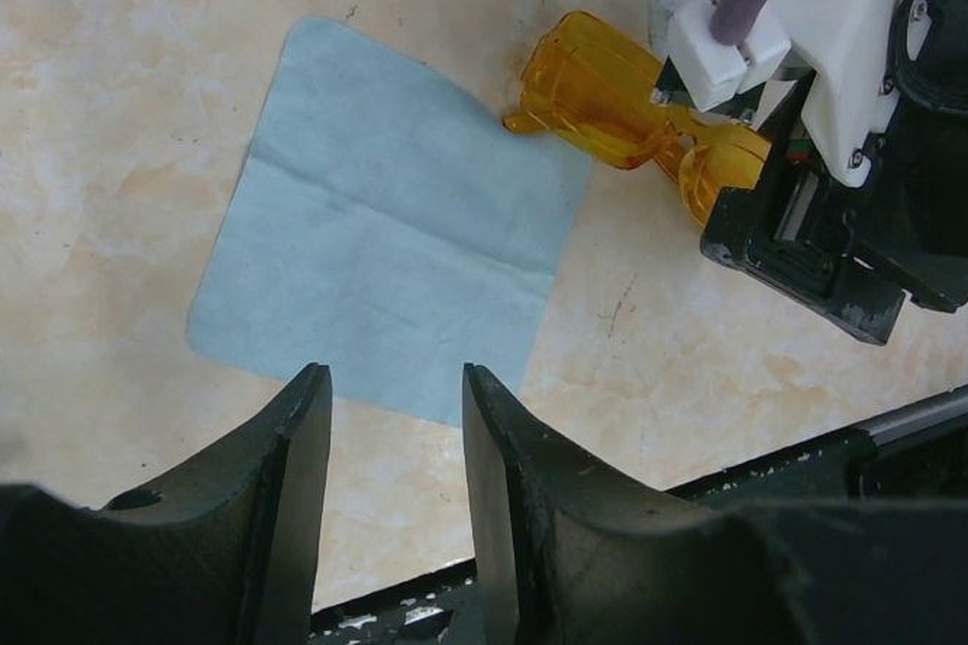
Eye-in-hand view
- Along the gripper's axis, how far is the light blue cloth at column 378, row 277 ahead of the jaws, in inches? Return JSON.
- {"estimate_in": 3.4}
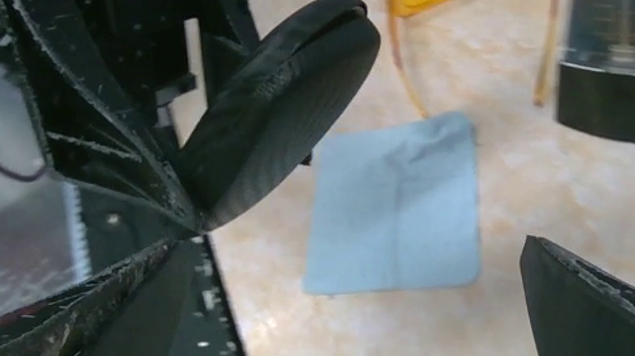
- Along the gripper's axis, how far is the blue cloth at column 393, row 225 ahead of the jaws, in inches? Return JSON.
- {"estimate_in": 6.6}
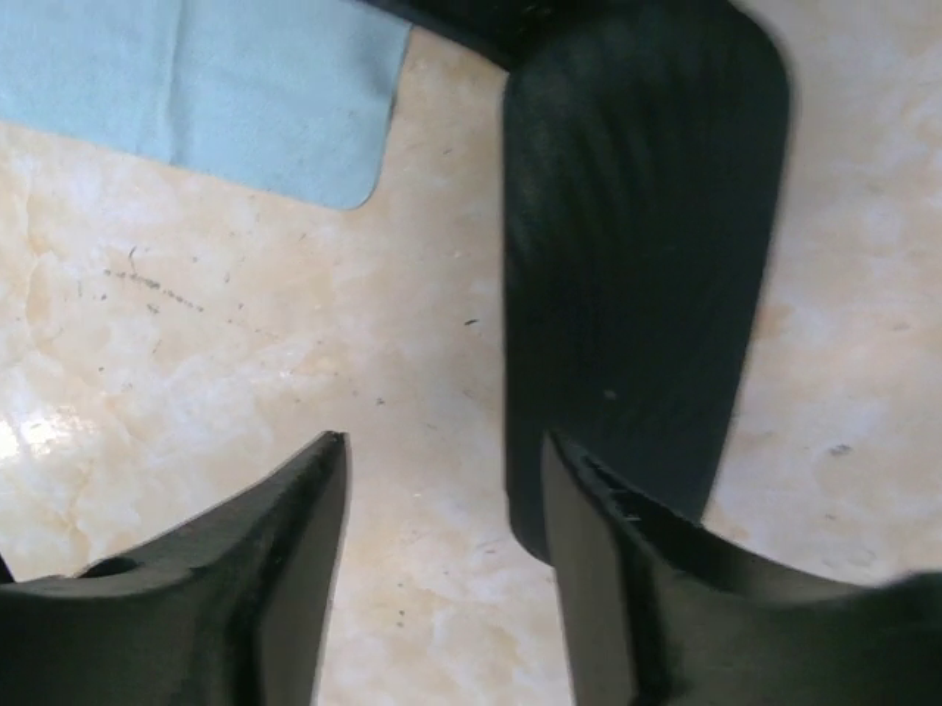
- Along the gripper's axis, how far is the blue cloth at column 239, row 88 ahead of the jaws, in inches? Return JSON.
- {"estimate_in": 3.7}
